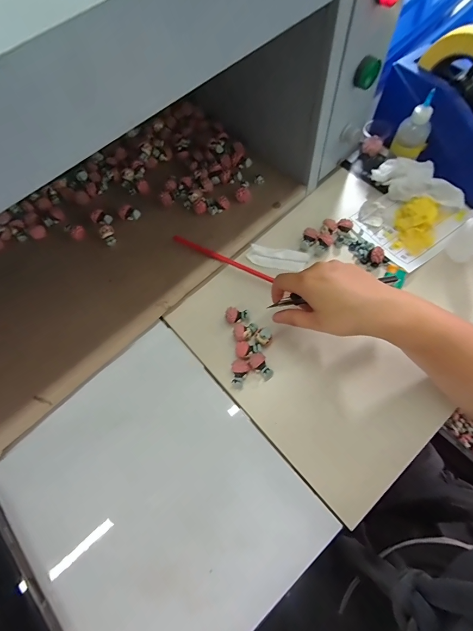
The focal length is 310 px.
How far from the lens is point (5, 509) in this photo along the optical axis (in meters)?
0.323

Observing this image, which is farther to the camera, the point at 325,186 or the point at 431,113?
the point at 325,186

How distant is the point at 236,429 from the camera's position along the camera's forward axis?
1.106 feet

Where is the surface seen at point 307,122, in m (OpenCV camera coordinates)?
(0.082, -0.221, 0.358)

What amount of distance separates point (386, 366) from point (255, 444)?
0.540ft

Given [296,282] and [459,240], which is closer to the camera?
[296,282]

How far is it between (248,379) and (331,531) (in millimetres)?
162

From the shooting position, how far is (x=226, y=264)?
1.302 feet

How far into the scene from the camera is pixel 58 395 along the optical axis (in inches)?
13.84

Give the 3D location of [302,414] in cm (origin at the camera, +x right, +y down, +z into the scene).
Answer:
(7.1, 10.7, 33.8)

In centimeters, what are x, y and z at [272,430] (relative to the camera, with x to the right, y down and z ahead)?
(3.8, 12.1, 33.2)

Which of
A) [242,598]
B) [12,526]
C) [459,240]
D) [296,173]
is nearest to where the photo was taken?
[242,598]

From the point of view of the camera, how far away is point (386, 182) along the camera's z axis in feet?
1.391

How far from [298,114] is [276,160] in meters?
0.079

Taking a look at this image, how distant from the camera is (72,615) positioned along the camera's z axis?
28.4 cm

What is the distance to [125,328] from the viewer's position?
0.386 meters

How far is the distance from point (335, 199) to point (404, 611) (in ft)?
1.547

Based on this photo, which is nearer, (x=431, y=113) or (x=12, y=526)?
(x=12, y=526)

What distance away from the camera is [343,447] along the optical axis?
32.1cm

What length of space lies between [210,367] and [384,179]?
1.083 feet

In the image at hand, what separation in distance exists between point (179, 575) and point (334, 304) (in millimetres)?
287

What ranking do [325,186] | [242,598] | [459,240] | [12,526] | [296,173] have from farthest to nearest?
[325,186] → [296,173] → [459,240] → [12,526] → [242,598]

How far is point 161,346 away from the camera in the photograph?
0.377 meters
